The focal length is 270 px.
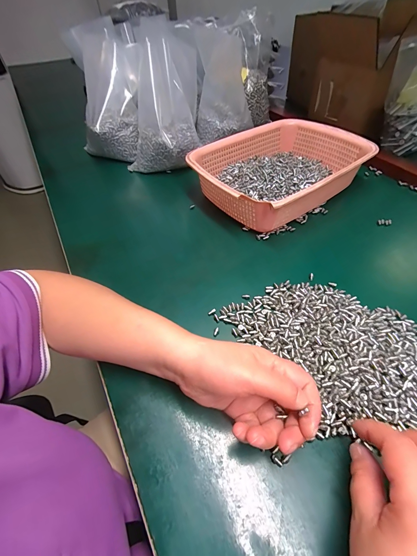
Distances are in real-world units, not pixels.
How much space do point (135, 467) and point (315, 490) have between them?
15.1 cm

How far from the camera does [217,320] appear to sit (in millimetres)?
325

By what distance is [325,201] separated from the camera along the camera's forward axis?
469 millimetres

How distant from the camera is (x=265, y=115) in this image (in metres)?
0.673

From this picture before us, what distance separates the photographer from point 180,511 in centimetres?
21.1

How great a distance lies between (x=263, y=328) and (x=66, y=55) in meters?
1.757

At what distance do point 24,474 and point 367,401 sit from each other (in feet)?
0.934

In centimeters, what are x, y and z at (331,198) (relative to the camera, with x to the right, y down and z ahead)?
(21.9, -14.2, 47.6)

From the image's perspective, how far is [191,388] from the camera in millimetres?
228

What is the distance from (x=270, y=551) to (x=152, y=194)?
1.986ft

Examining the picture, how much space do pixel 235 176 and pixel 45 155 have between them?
50.5 centimetres

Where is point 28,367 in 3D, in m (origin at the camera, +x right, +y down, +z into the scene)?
(-0.172, 0.085, 0.254)

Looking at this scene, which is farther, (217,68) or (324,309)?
(217,68)

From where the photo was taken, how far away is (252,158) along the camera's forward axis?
0.547m

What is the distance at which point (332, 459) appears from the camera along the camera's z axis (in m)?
0.230

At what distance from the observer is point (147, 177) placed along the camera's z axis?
581mm

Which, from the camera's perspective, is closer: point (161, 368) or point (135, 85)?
point (161, 368)

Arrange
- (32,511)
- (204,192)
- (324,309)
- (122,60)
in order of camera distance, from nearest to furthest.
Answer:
1. (32,511)
2. (324,309)
3. (204,192)
4. (122,60)

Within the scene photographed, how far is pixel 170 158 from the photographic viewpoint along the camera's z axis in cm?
52.9

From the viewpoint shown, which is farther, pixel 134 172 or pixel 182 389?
pixel 134 172

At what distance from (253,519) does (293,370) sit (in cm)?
11.7

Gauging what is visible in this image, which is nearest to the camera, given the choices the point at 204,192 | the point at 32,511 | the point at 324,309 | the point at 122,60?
the point at 32,511

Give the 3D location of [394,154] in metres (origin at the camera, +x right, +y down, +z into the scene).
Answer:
(0.401, -0.266, 0.573)
